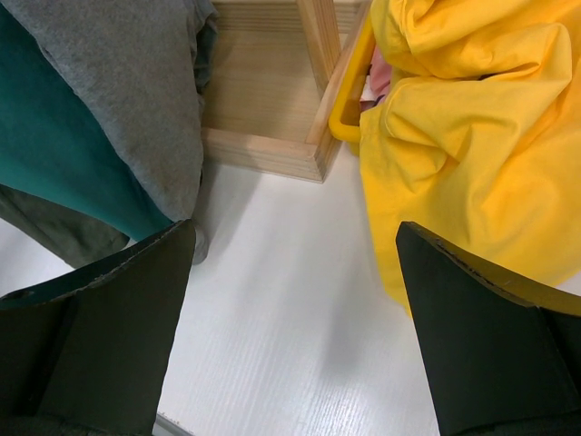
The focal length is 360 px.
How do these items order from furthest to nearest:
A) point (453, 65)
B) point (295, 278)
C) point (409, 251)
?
point (295, 278) → point (453, 65) → point (409, 251)

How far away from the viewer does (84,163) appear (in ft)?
0.833

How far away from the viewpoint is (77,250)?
1.034 feet

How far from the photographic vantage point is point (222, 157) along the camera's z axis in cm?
41.4

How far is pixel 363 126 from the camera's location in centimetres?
31.2

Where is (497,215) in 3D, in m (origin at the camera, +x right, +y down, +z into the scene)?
(0.123, 0.012, 0.207)

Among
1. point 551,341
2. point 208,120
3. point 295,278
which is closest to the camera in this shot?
point 551,341

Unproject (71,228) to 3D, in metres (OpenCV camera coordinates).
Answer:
(-0.193, 0.029, 0.303)

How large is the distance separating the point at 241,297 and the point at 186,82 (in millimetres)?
216

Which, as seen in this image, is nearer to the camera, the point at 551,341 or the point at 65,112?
the point at 551,341

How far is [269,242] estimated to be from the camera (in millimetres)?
374

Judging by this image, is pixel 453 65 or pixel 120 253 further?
pixel 453 65

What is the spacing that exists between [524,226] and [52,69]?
12.31 inches

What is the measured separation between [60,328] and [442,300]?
101mm

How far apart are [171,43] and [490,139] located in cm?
26.8

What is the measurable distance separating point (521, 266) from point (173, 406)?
318mm

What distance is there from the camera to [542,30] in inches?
9.47

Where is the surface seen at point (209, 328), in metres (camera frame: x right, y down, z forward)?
(-0.084, 0.132, 0.347)

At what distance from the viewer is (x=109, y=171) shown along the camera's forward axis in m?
0.272

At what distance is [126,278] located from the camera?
0.093 metres

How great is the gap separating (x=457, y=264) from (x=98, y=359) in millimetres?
96

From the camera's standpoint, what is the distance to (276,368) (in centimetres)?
31.3

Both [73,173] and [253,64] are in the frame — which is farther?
[253,64]
